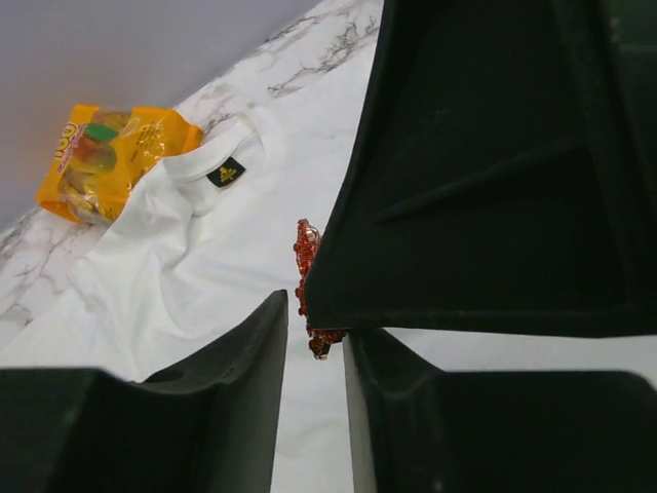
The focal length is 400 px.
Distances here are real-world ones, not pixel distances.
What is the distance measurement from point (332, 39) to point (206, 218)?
0.979 feet

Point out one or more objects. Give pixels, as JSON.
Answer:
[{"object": "red brooch", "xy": [305, 257]}]

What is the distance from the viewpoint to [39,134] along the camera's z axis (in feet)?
1.55

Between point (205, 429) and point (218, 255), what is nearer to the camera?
point (205, 429)

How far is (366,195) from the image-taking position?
86 mm

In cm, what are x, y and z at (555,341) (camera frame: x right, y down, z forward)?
(18.2, 7.3, 32.2)

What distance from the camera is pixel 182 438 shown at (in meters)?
0.05

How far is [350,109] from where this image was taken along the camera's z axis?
46.7 centimetres

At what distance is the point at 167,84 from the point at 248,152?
165mm

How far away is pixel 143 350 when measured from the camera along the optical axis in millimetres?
396

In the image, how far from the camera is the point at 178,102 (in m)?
0.55

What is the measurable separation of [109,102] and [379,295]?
0.54m

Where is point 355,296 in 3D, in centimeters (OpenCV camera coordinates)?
(0.6, 1.0, 9.2)

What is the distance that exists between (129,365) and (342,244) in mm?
377

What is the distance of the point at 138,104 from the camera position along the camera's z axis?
0.52 meters

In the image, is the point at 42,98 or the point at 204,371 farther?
the point at 42,98

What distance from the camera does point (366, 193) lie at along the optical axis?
86 millimetres
